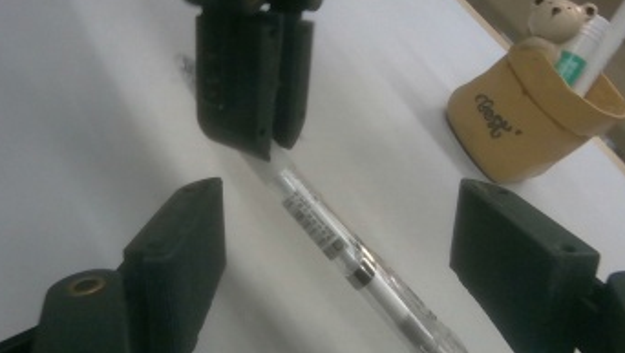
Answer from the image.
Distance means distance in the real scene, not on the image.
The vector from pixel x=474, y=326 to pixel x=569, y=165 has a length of 0.228 m.
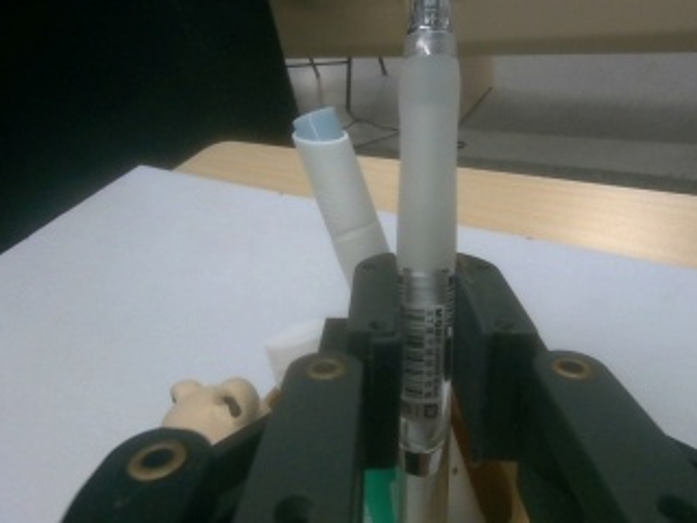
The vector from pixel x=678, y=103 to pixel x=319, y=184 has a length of 2.031 m.
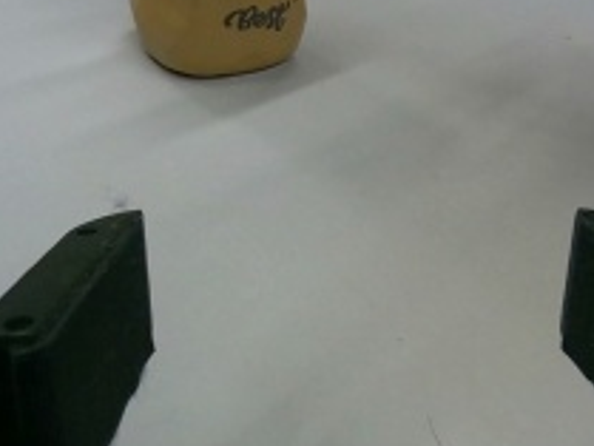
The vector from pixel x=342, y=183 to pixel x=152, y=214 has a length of 0.079 m.
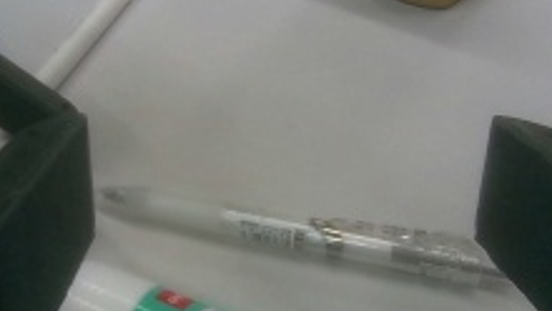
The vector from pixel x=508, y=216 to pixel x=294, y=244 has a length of 0.100 m.
